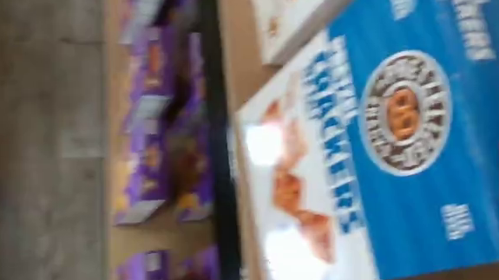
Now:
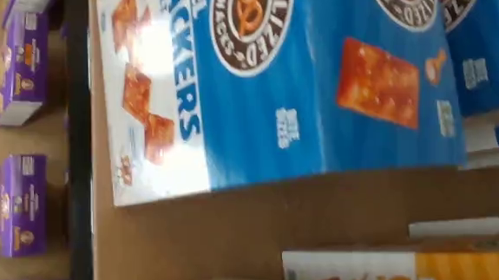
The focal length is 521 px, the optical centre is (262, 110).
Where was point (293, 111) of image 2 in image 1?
[465, 206]
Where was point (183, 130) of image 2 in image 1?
[341, 225]
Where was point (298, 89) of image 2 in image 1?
[466, 186]
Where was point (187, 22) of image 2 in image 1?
[338, 128]
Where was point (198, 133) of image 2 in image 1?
[359, 228]
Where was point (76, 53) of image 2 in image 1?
[219, 157]
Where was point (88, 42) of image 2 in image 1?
[230, 147]
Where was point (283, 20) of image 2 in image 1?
[440, 126]
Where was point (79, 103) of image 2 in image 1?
[224, 202]
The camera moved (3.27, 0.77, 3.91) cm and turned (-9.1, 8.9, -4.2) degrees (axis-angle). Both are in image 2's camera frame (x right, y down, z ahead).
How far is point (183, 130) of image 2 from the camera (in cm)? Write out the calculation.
Same point in image 1: (341, 225)
Lens distortion: small
With the camera's turn undone = (341, 225) rotated by (9.1, -8.9, 4.2) degrees = (253, 142)
Shift in x = 253 − 183 = 70 px
Pixels from centre = 253 − 262 = -9 px
Depth = (focal length × move right − pixels from centre × move ahead) ÷ shift = (521 × 3.27 − (-9) × 3.91) ÷ 70 = (1703.67 − (-35.19)) ÷ 70 = 1738.86 ÷ 70 = 24.8 cm
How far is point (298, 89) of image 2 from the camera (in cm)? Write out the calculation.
Same point in image 1: (466, 186)
Lens distortion: small
With the camera's turn undone = (466, 186) rotated by (9.1, -8.9, 4.2) degrees = (373, 112)
Shift in x = 373 − 298 = 75 px
Pixels from centre = 373 − 262 = 111 px
Depth = (focal length × move right − pixels from centre × move ahead) ÷ shift = (521 × 3.27 − 111 × 3.91) ÷ 75 = (1703.67 − 434.01) ÷ 75 = 1269.66 ÷ 75 = 16.9 cm
